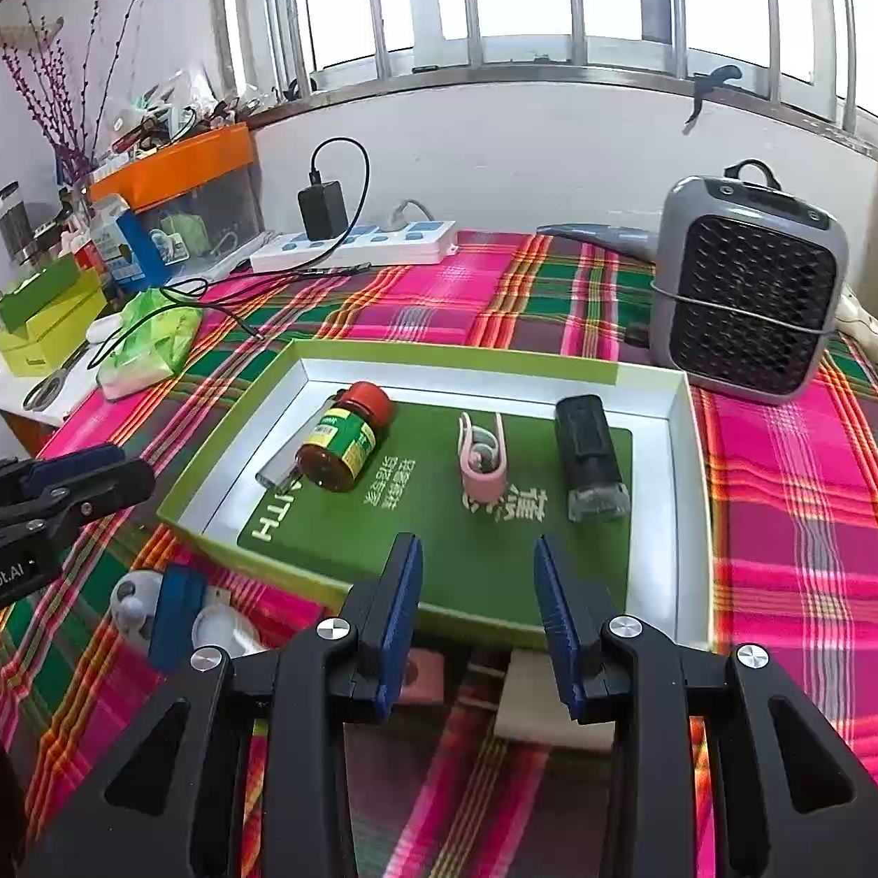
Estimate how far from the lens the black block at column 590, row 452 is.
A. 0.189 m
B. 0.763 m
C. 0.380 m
A
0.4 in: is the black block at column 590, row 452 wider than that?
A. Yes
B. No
A
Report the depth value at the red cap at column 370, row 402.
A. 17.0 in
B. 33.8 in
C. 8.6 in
C
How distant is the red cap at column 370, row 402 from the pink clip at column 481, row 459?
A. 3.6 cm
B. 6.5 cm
B
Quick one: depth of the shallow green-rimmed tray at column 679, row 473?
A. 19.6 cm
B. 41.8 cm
A
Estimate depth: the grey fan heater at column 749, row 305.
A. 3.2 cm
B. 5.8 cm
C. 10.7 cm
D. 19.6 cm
D
